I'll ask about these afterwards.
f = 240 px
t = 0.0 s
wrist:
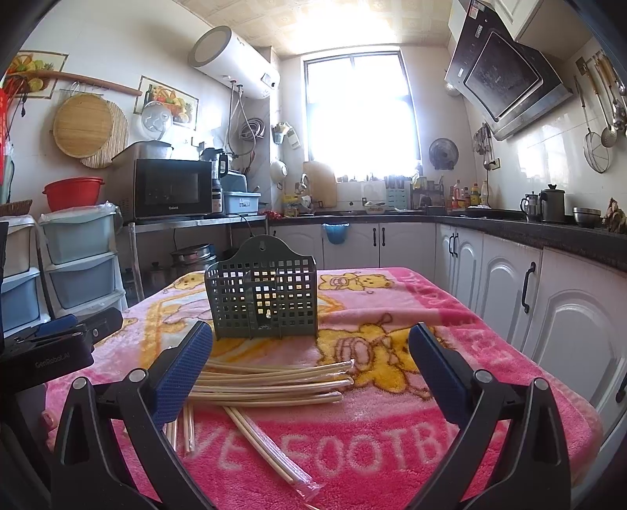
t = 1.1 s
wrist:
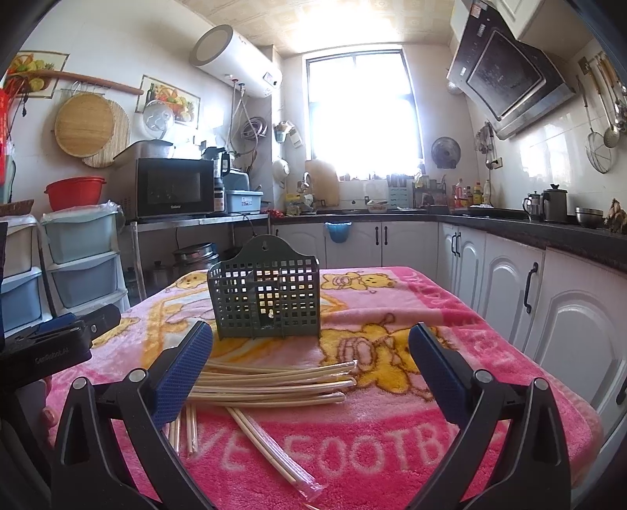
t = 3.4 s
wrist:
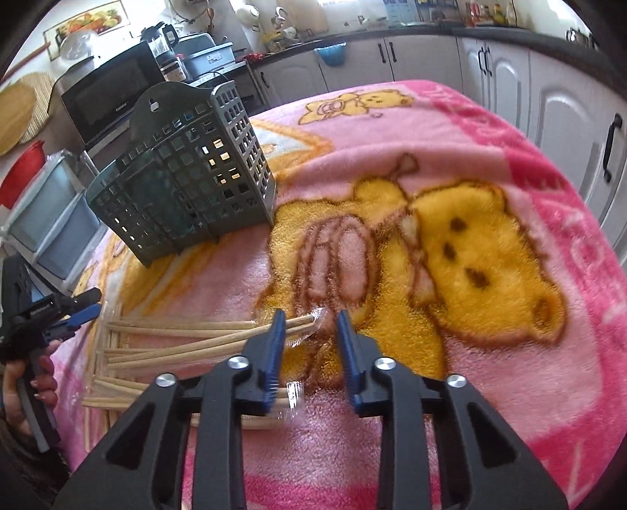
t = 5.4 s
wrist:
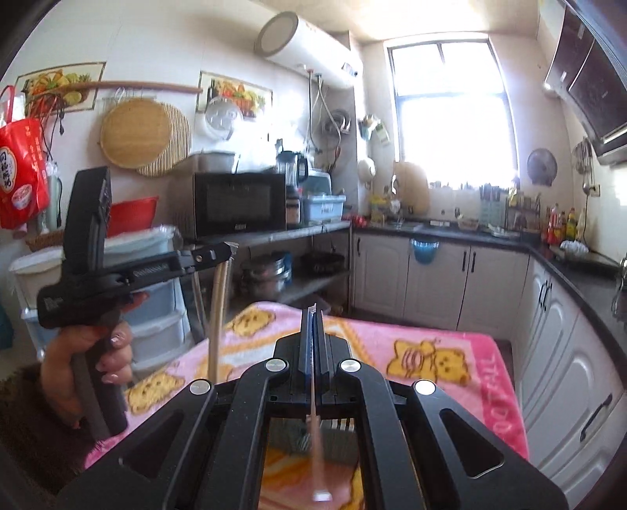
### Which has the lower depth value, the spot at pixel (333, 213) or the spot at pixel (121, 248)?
The spot at pixel (121, 248), by the look of it.

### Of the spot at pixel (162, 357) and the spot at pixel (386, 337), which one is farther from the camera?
I think the spot at pixel (162, 357).

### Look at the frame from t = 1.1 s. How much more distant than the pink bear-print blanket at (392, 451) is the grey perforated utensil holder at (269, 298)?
22.1 centimeters.

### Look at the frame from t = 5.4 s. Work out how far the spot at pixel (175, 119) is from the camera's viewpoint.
The spot at pixel (175, 119) sits about 93.3 centimeters away.

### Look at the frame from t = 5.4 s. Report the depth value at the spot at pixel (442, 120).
Approximately 165.2 centimeters.

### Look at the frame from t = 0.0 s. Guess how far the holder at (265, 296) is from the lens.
The camera is 36.8 centimeters from the holder at (265, 296).

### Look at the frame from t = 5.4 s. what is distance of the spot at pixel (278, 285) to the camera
119.6 centimeters or so.

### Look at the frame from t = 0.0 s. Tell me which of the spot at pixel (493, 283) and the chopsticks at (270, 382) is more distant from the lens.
The spot at pixel (493, 283) is farther.

